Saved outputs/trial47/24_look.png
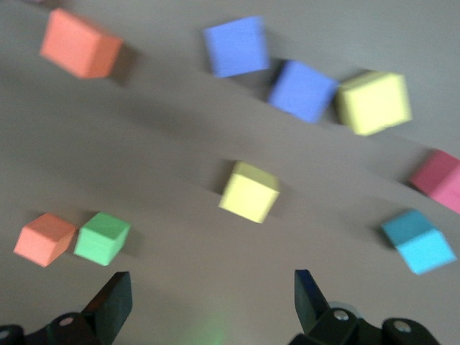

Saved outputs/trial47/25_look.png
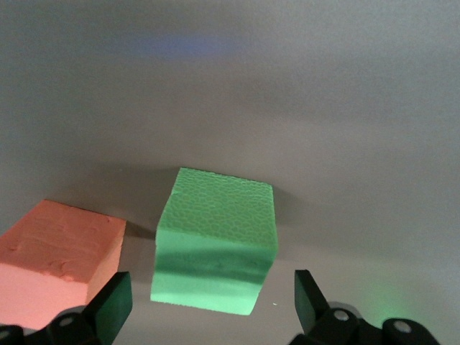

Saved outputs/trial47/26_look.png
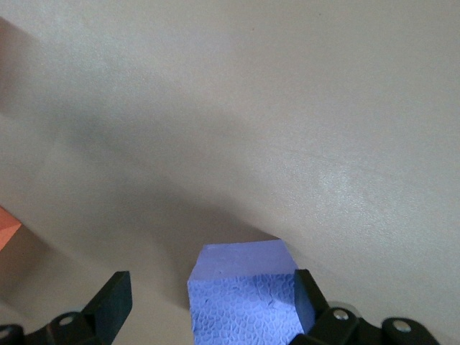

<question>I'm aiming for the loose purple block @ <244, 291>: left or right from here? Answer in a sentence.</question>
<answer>The loose purple block @ <244, 291> is positioned to the gripper's right.</answer>
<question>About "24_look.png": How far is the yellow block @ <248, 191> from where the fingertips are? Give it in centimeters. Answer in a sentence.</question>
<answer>The distance separating the yellow block @ <248, 191> from the fingertips is 24.1 centimetres.</answer>
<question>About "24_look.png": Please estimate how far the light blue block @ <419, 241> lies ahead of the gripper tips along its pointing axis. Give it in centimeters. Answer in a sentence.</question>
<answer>Along where the gripper points, the separation between its tips and the light blue block @ <419, 241> is 22.4 centimetres.</answer>
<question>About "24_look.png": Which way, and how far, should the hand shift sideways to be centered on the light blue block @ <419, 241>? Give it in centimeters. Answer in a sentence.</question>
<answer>In the left-right direction, the light blue block @ <419, 241> is displaced from the claw by 28.3 centimetres to the right.</answer>
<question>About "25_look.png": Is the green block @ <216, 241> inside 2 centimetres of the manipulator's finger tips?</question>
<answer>No</answer>
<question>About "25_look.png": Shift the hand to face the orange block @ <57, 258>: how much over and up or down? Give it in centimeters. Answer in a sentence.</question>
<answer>Along its own axes, the gripper should go toward the orange block @ <57, 258> by 9.4 centimetres to the left and 0.8 centimetres up.</answer>
